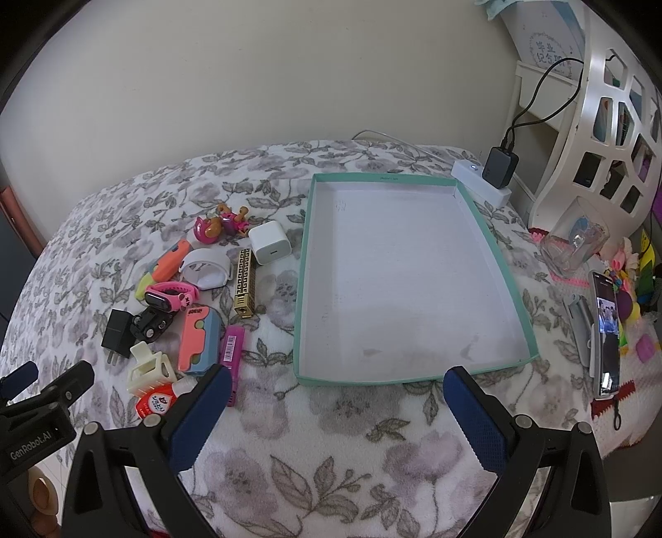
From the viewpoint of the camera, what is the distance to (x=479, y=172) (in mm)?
374

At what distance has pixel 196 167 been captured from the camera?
18.70 inches

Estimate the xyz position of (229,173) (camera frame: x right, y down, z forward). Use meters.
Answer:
(-0.208, -0.232, 0.427)

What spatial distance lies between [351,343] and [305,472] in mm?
126

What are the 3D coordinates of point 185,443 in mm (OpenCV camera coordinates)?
(-49, 50, 62)

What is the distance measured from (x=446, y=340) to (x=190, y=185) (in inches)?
20.68

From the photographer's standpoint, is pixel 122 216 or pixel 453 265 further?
pixel 122 216

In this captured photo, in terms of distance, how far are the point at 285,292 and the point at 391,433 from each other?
0.18 m

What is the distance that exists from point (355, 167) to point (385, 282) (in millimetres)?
259

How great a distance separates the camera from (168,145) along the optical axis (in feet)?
1.61

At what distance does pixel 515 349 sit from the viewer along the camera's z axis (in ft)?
0.71

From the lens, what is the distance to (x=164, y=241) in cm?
33.5

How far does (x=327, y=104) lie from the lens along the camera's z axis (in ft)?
1.49

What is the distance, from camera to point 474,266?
0.28 m

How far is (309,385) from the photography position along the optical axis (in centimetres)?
21.6

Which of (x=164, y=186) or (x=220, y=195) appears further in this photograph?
(x=164, y=186)

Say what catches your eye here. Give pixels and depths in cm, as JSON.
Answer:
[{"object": "gold bar", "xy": [244, 281], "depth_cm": 25.8}, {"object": "teal-rimmed tray", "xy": [492, 252], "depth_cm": 27.6}]

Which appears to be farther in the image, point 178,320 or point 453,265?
point 453,265
